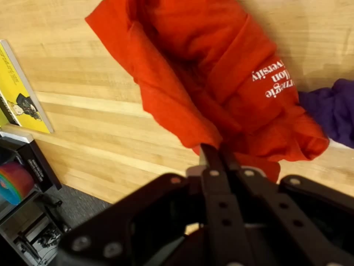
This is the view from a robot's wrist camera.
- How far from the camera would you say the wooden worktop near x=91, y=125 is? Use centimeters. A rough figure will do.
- That's 55 cm.
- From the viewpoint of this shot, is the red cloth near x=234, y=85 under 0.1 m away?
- No
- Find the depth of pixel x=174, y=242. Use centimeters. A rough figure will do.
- Depth: 12 cm.
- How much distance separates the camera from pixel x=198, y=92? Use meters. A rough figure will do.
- Depth: 0.29 m.
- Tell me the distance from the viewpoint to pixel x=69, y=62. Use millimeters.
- The camera is 468 mm from pixel x=69, y=62.
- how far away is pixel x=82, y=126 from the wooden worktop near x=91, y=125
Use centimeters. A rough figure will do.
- 3 cm
